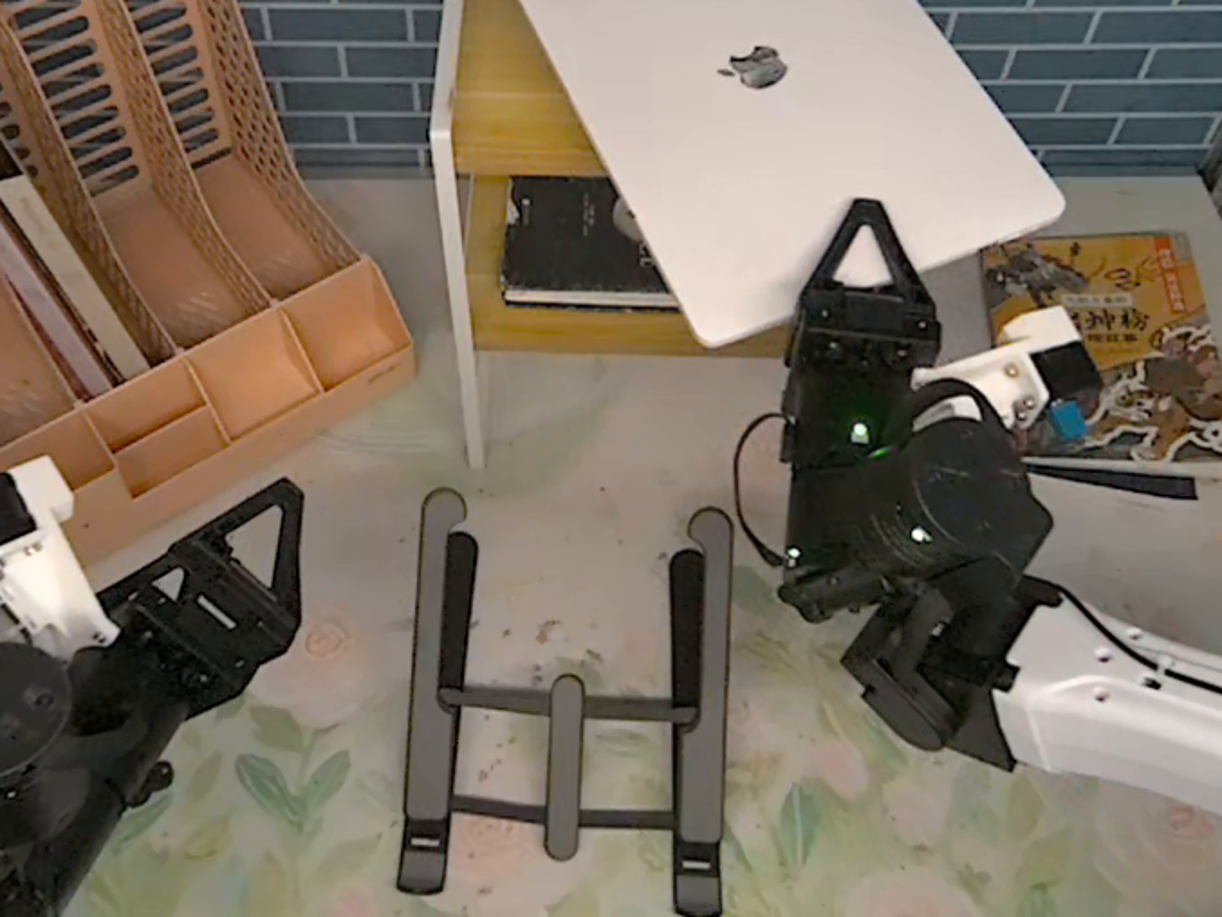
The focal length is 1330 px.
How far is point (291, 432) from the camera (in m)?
1.020
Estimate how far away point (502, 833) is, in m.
0.856
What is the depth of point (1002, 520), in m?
0.536
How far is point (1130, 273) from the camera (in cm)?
113.2
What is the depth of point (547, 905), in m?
0.831
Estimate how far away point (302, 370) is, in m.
1.025
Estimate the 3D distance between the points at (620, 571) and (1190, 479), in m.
0.444
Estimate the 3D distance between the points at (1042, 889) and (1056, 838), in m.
0.038
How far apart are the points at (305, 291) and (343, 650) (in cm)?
27.1
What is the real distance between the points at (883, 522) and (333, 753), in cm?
49.3
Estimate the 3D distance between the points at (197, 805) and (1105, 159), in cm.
97.4
